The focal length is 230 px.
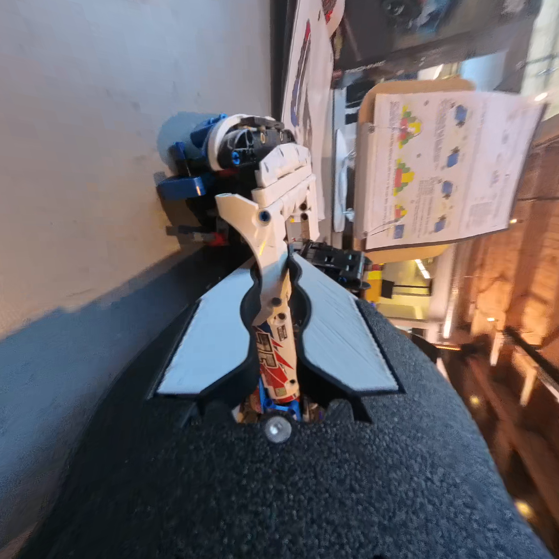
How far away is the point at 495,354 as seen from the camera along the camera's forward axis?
4905 mm

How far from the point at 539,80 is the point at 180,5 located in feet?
24.576

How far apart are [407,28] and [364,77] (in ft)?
0.252

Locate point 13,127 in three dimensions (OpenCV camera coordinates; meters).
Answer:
(-0.077, -0.044, 0.068)

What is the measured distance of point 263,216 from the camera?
0.367 ft

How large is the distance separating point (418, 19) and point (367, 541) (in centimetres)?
52.3

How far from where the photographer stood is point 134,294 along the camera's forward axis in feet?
0.346

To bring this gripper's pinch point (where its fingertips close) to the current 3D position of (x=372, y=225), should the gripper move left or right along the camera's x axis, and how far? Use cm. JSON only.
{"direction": "right", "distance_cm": 19.7}

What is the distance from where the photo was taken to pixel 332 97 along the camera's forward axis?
1.481 feet

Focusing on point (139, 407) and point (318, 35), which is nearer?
point (139, 407)

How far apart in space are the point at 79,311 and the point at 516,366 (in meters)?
6.841

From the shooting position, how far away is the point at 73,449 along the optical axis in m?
0.086

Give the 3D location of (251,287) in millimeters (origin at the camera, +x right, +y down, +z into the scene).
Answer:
(-12, 4, 103)

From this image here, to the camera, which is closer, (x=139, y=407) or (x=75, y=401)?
(x=139, y=407)

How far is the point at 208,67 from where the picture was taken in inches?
5.51

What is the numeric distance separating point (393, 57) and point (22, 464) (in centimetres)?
53.6

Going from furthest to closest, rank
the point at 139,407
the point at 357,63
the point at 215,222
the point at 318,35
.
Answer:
1. the point at 357,63
2. the point at 318,35
3. the point at 215,222
4. the point at 139,407

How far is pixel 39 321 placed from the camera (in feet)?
0.249

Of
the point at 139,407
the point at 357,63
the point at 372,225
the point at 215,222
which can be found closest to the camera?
the point at 139,407

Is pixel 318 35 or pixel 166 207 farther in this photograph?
pixel 318 35

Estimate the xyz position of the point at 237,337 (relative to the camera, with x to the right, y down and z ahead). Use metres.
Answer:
(-0.014, 0.019, 0.079)

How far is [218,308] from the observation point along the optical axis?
92 mm

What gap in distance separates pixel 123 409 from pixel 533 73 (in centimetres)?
763.3

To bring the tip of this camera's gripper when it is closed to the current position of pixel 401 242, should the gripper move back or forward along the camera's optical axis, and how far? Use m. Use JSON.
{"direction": "forward", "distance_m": 0.377}

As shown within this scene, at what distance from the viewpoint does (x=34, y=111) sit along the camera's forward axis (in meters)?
0.072

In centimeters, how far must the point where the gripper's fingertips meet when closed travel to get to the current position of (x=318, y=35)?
32.2

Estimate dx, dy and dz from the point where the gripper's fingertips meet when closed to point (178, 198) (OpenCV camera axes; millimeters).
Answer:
(-48, -25, -41)
